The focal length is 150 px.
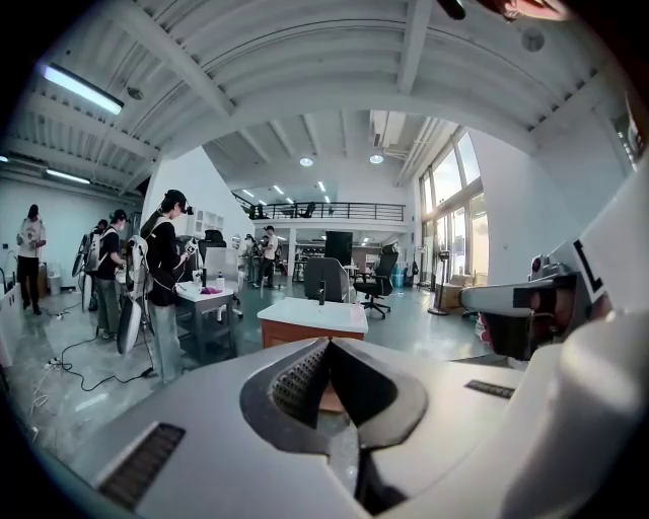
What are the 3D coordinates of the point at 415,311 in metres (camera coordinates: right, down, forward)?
(1.562, 0.897, 2.414)

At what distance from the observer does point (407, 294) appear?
392.5 centimetres

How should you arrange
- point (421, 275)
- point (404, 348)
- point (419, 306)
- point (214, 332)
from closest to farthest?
1. point (214, 332)
2. point (404, 348)
3. point (419, 306)
4. point (421, 275)

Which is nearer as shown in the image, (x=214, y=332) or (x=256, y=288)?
(x=214, y=332)

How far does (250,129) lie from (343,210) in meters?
5.37

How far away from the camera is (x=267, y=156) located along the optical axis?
6.61 meters

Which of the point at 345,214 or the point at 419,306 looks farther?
the point at 345,214

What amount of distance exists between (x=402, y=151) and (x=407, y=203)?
2.16 meters

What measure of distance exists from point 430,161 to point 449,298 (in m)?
4.71

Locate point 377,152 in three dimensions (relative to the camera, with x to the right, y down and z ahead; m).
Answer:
(2.237, -4.746, 5.707)

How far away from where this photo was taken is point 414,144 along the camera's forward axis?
12.709 feet

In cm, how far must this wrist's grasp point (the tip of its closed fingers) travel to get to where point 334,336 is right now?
73.1

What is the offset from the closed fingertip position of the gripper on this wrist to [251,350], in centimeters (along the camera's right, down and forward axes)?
(-66.5, 73.7, 105.6)

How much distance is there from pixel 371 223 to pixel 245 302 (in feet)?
18.41

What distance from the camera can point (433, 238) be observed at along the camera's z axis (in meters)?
4.33

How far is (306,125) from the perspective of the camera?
4713 mm

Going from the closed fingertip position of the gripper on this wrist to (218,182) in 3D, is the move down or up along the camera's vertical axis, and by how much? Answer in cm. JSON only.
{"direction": "up", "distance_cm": 232.2}

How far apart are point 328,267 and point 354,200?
19.869 feet

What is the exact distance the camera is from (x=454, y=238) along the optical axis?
329.4 cm

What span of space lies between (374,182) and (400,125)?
292.0cm

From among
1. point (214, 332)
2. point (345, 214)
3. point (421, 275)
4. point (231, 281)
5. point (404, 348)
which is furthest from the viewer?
point (345, 214)

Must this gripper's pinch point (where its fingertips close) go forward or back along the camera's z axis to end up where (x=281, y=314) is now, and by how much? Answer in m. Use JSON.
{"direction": "forward", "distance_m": 0.725}

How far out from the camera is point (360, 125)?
442.2cm

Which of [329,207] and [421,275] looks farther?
[329,207]

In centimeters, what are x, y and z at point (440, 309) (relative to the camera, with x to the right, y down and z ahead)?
(205.1, 88.0, 232.2)

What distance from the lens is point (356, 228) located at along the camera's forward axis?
6463mm

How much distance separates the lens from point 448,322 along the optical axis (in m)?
1.82
